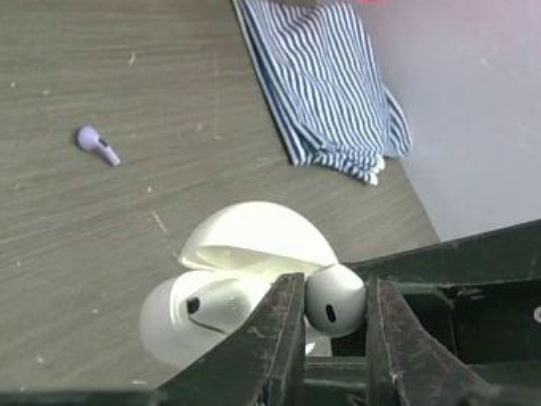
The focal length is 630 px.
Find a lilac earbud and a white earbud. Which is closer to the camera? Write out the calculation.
Lilac earbud: pixel (89, 139), depth: about 40.4 cm
White earbud: pixel (333, 293), depth: about 14.3 cm
Depths: 14.3 < 40.4
Closer to the camera: white earbud
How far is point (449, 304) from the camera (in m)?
0.219
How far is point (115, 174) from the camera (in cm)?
42.1
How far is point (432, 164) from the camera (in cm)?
80.7
